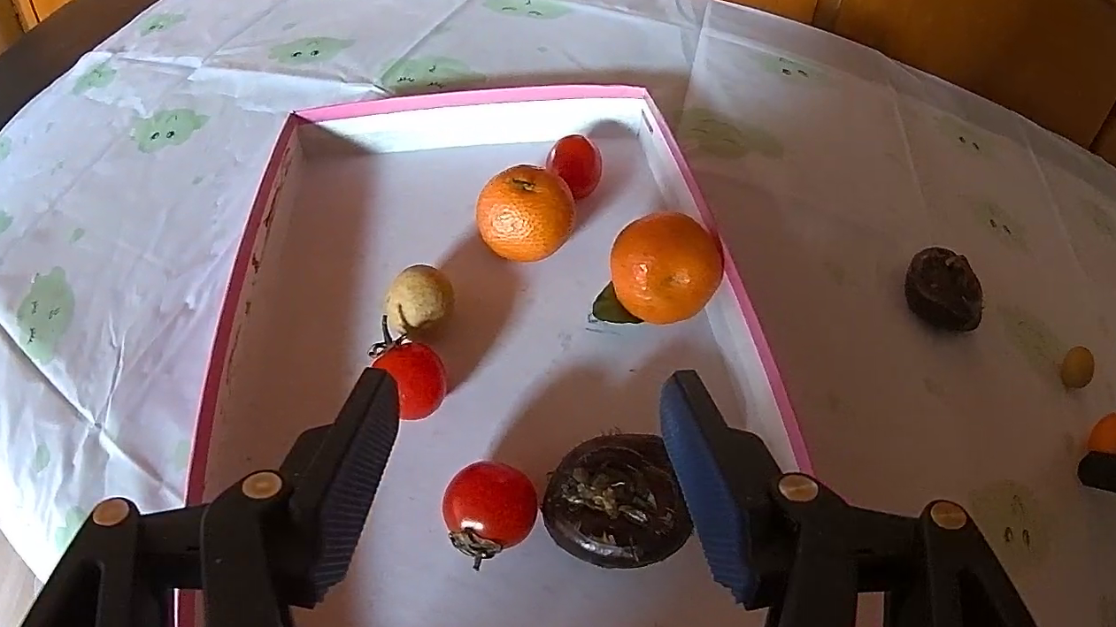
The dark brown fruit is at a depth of five inches.
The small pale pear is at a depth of seven inches.
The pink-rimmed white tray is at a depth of nine inches.
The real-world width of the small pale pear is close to one inch.
